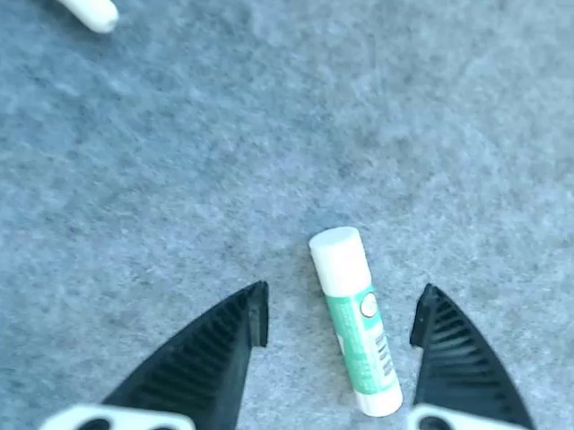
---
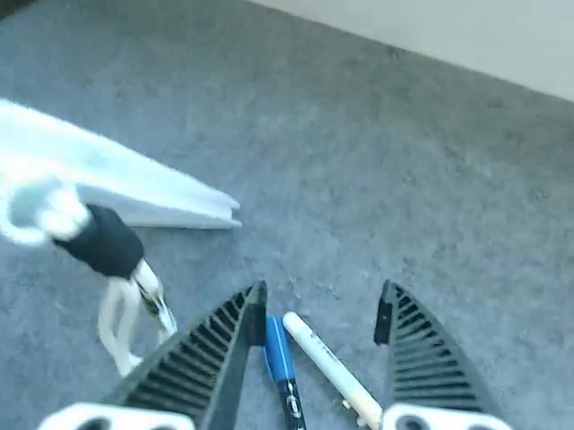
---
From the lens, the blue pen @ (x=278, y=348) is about 9.7 inches away.
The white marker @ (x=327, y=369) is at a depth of 9.5 inches.
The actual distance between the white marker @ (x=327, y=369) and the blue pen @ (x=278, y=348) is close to 1.3 inches.
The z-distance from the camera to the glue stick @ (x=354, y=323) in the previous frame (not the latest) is 6.2 inches.
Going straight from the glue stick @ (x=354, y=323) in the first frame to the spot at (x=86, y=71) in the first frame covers 5.3 inches.
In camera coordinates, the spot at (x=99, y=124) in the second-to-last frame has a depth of 5.6 inches.
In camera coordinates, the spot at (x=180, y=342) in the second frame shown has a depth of 3.8 inches.
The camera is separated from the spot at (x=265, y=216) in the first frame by 6.3 inches.
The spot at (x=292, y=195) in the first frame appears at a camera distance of 6.3 inches.
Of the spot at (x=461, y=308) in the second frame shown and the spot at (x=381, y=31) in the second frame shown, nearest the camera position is the spot at (x=461, y=308) in the second frame shown.
